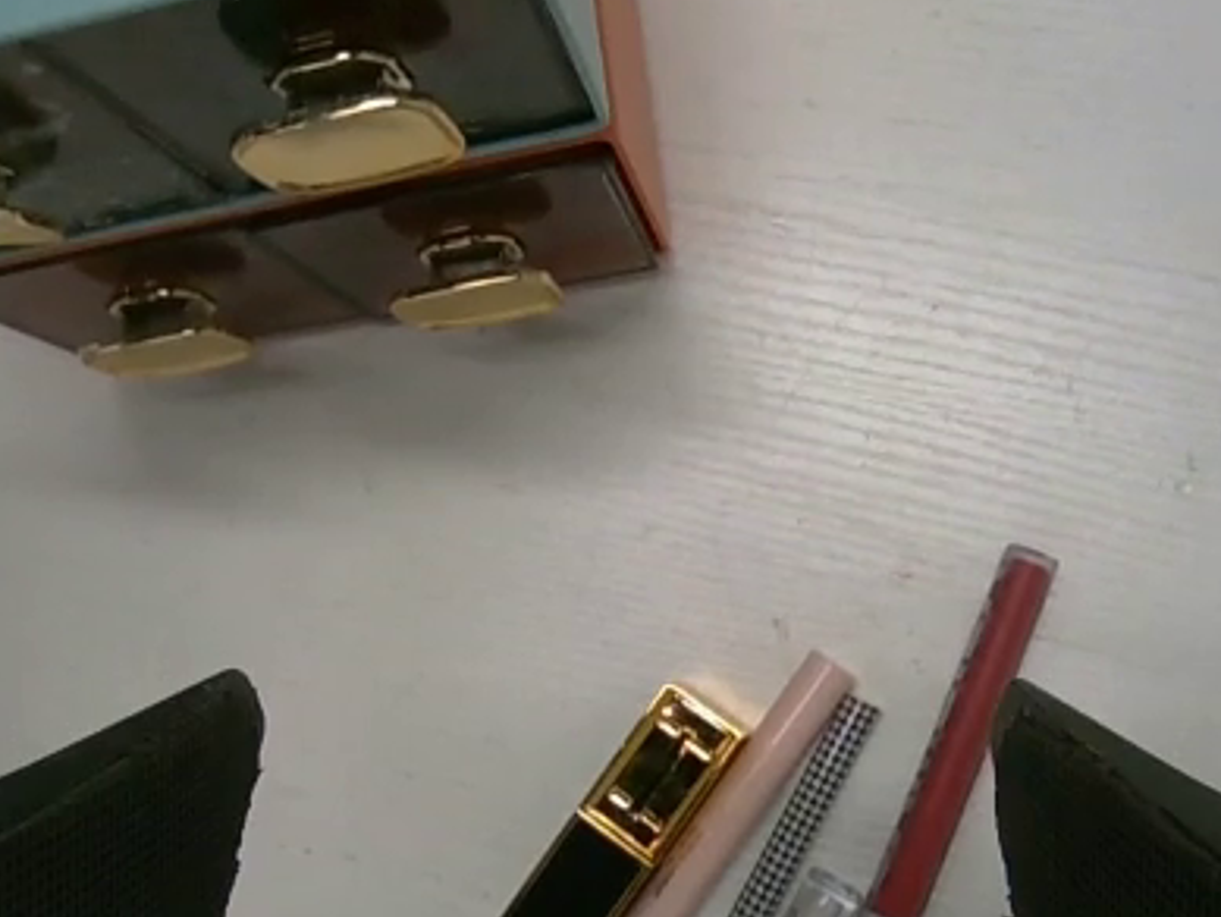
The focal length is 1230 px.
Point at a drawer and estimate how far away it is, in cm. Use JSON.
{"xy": [346, 73], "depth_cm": 20.5}
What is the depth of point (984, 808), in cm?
29.4
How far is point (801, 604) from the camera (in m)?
0.306
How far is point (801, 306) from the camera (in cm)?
31.4
